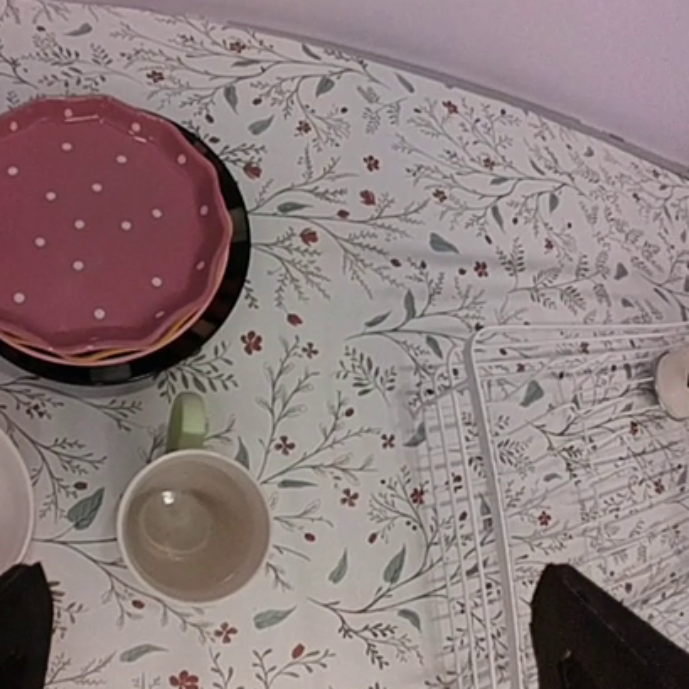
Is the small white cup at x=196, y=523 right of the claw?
no
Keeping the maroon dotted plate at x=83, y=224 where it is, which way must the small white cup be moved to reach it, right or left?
left
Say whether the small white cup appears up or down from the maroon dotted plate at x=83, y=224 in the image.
down
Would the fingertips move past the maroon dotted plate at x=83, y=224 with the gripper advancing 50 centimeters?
yes
